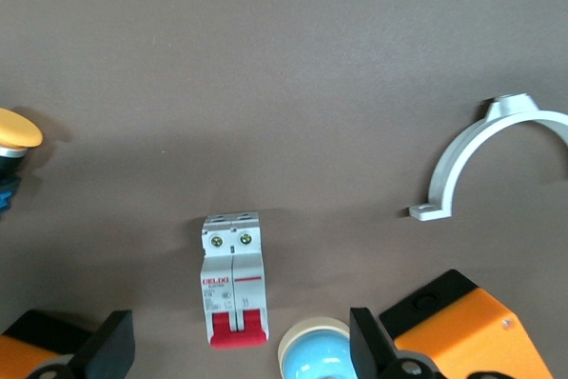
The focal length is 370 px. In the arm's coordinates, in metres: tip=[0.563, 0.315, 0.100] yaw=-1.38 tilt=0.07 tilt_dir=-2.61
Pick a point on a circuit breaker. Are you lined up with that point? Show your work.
Circuit breaker: at (234, 275)
Spot straight below the gripper: (243, 275)
Gap right in the picture ≈ -0.005 m
Gap up in the picture ≈ 0.000 m
Picture right, in the arm's axes = (cos(yaw), sin(yaw)) = (cos(-1.38), sin(-1.38)) = (0.190, -0.982)
Picture up, in the arm's axes = (-sin(yaw), cos(yaw)) = (0.982, 0.190)
Move = gap right × picture right + gap up × picture up = -0.005 × (0.190, -0.982) + 0.000 × (0.982, 0.190) = (-0.001, 0.005) m
Target = tip + move = (0.563, 0.315) + (-0.001, 0.005) = (0.562, 0.320) m
Distance to move = √((-0.001)² + 0.005²) = 0.005 m
Lined up (within 0.02 m)? 0.005 < 0.02, so yes
